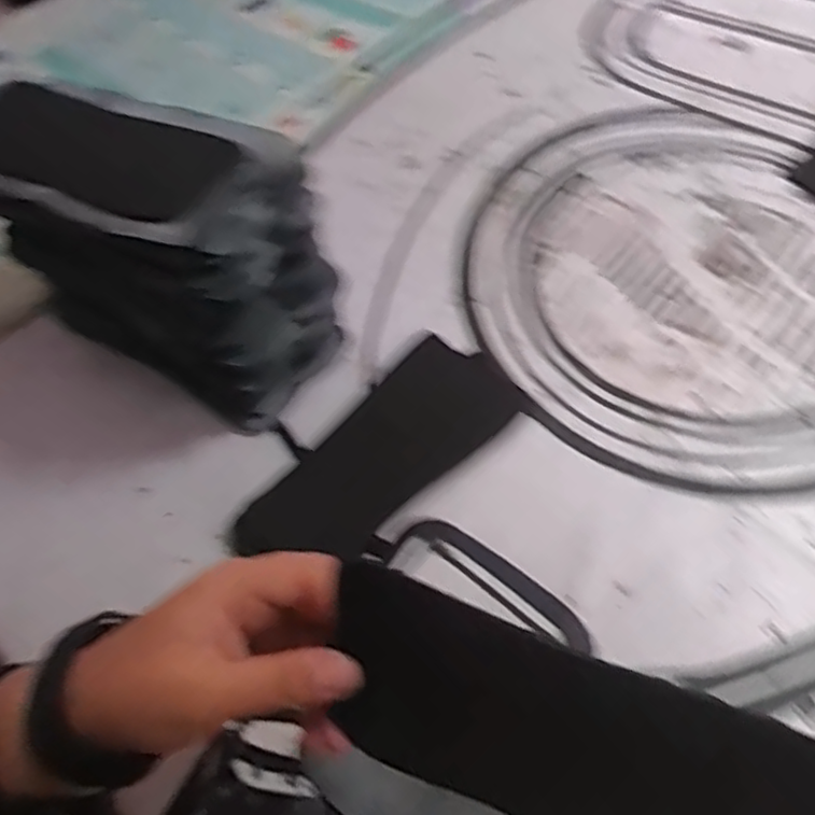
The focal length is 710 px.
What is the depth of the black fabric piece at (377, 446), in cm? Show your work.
Edge pixels: (277, 550), (483, 355)
True size ~ 18.3 cm
Size in the image = sqrt((483 - 277)**2 + (550 - 355)**2) = 284 px
Distance from the camera = focal length * true size / size in the image = 710 * 18.3 / 284 = 45.8 cm
